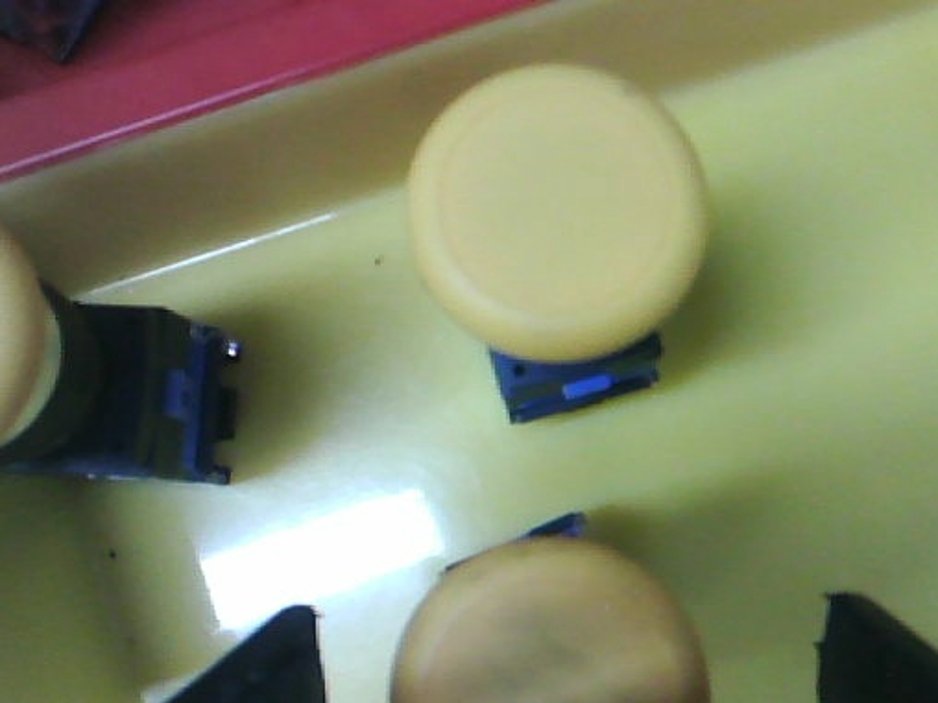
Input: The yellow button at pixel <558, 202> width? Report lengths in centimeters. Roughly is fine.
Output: Approximately 4 cm
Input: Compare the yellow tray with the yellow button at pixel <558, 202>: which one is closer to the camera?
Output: The yellow button
